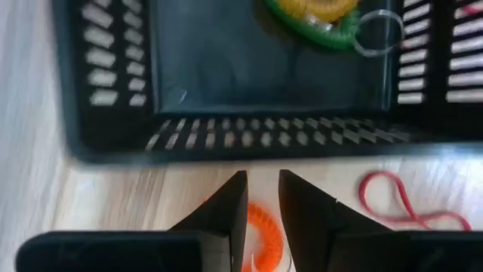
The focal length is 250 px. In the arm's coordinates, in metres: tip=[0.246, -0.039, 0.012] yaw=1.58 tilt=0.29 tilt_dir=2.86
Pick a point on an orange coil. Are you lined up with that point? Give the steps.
Orange coil: pixel (262, 220)
Where the gripper would land: (257, 169)
Offset right in the picture ≈ 0.003 m
Offset up in the picture ≈ -0.029 m
Picture right, in the arm's axes = (cos(yaw), sin(yaw)) = (cos(1.58), sin(1.58)) = (-0.009, 1.000)
Picture up, in the arm's axes = (-sin(yaw), cos(yaw)) = (-1.000, -0.009)
Move = offset right × picture right + offset up × picture up = 0.003 × (-0.009, 1.000) + (-0.029) × (-1.000, -0.009) = (0.029, 0.003) m
Goal = tip + move = (0.246, -0.039) + (0.029, 0.003) = (0.275, -0.036) m
Length of the move = √(0.029² + 0.003²) = 0.029 m
Lined up (within 0.02 m)? 0.029 ≥ 0.02, so no
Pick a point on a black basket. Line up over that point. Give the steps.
Black basket: pixel (197, 84)
Where the gripper would land: (257, 169)
Offset right in the picture ≈ -0.032 m
Offset up in the picture ≈ 0.045 m
Picture right, in the arm's axes = (cos(yaw), sin(yaw)) = (cos(1.58), sin(1.58)) = (-0.009, 1.000)
Picture up, in the arm's axes = (-sin(yaw), cos(yaw)) = (-1.000, -0.009)
Move = offset right × picture right + offset up × picture up = -0.032 × (-0.009, 1.000) + 0.045 × (-1.000, -0.009) = (-0.045, -0.032) m
Goal = tip + move = (0.246, -0.039) + (-0.045, -0.032) = (0.201, -0.071) m
Length of the move = √((-0.045)² + (-0.032)²) = 0.055 m
Lined up before the move (within 0.02 m)? 0.055 ≥ 0.02, so no
